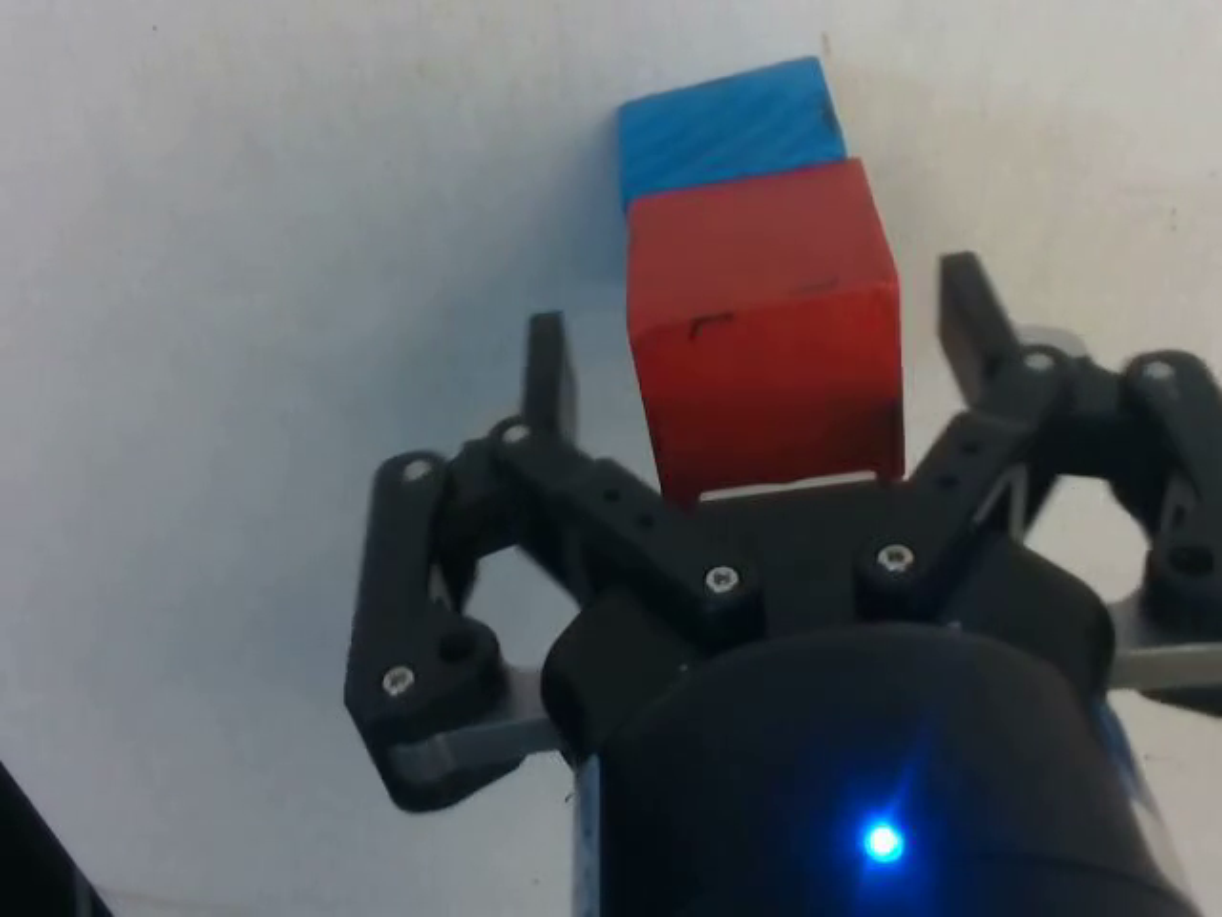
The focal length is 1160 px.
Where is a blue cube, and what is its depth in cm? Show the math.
Location: (757, 123)
Edge pixels: (622, 154), (832, 106)
Apparent span = √((832 - 622)² + (154 - 106)²) = 215 px
True span ≈ 4.8 cm
Distance from the camera = focal length × true span / apparent span = 1160 × 4.8 / 215 = 25.9 cm
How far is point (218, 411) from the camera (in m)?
0.353
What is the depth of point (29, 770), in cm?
47.7
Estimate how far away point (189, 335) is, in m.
0.335
